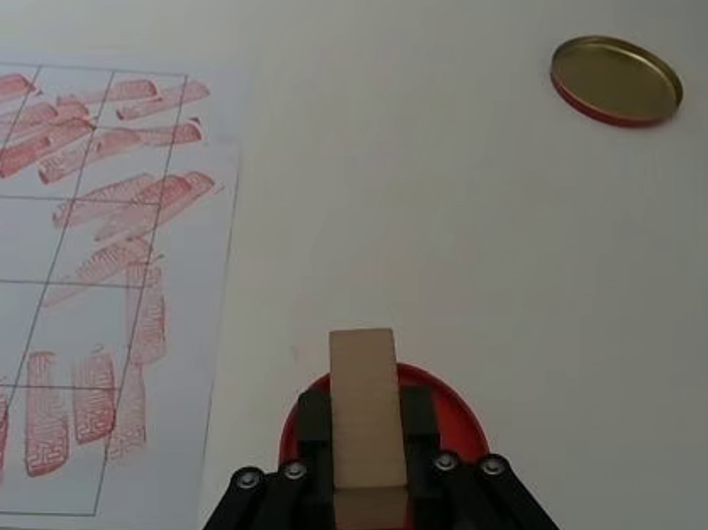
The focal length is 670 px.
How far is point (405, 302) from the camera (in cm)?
24.4
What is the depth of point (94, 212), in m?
0.254
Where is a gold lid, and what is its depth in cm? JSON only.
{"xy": [619, 80], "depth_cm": 33.4}
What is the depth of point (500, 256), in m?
0.262
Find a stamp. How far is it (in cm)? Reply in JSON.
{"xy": [366, 424], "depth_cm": 16.0}
